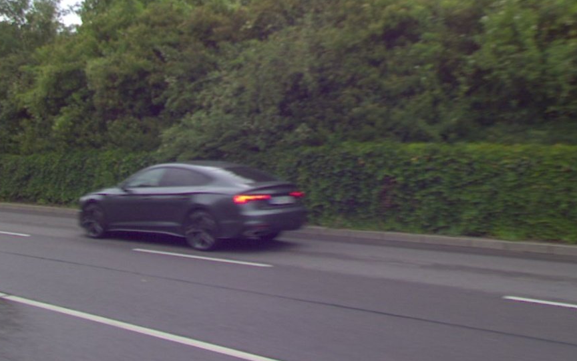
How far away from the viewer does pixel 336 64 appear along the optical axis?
45.6 feet

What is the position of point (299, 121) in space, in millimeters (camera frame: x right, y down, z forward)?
(221, -1247, 14499)

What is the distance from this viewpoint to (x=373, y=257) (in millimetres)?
10109

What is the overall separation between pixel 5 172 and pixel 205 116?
8.92 meters

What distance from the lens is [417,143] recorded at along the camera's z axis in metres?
12.6

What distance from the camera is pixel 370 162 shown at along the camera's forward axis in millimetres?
12589

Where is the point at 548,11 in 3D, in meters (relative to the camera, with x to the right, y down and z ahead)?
(4.35, -2.78, 11.47)

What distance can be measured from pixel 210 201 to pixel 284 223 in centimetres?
154

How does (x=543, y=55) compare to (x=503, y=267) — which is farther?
(x=543, y=55)

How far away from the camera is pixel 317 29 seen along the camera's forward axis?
1489 centimetres

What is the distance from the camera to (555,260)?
32.2ft

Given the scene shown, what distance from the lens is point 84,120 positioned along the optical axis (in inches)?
750

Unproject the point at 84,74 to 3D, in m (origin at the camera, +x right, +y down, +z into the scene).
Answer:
(-6.06, -3.05, 19.26)

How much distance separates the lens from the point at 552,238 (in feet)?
34.4

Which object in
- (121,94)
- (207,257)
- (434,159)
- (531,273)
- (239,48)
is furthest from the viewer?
(121,94)

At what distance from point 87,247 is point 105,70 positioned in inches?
303

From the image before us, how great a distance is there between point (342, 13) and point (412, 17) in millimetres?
1407

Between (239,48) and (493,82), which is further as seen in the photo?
(239,48)

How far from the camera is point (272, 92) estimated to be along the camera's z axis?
1552 centimetres

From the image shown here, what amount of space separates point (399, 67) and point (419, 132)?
5.38ft

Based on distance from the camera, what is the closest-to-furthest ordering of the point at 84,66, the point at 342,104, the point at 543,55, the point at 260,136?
the point at 543,55 → the point at 342,104 → the point at 260,136 → the point at 84,66

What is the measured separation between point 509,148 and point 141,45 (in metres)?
10.7

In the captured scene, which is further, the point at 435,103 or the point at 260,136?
the point at 260,136
